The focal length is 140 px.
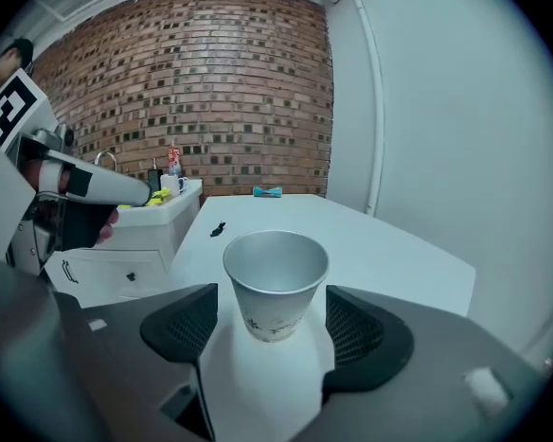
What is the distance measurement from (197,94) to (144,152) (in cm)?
45.3

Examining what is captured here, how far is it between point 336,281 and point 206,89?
1.02 m

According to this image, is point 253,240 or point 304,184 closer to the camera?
point 253,240

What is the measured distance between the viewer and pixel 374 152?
23.21 inches

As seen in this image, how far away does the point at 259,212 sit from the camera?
46.7cm

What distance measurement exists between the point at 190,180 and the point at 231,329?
0.82 metres

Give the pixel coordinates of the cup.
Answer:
(276, 280)

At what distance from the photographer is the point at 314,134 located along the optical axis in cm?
84.8

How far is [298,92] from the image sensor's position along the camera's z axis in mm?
712

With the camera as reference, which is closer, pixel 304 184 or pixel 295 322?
pixel 295 322

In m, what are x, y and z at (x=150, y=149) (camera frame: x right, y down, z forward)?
(-0.716, -0.408, 0.581)

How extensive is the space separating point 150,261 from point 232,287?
0.41 metres

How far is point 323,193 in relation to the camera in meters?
1.03

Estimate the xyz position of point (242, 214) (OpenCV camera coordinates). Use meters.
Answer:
(-0.106, -0.021, 0.441)

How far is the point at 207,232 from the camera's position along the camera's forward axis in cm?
30.7

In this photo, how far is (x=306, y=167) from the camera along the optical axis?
3.011ft

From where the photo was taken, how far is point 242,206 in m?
0.52

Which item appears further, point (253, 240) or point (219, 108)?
point (219, 108)
